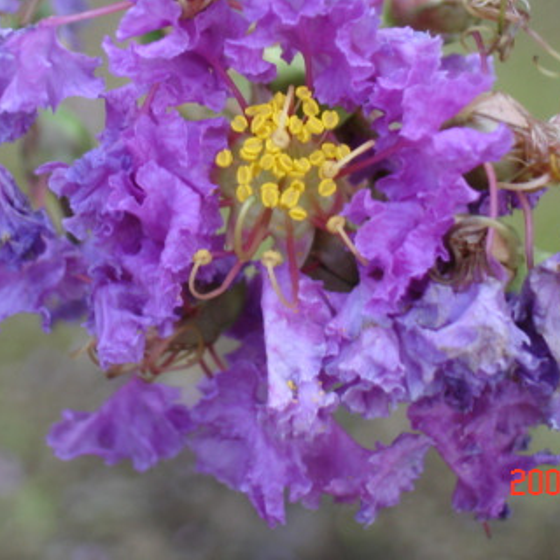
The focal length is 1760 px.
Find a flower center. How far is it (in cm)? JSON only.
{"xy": [282, 189], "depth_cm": 16.3}
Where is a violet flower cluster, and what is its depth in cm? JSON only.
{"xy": [287, 214], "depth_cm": 16.1}
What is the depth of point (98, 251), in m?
0.16
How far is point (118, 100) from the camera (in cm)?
15.7
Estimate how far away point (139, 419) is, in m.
0.18
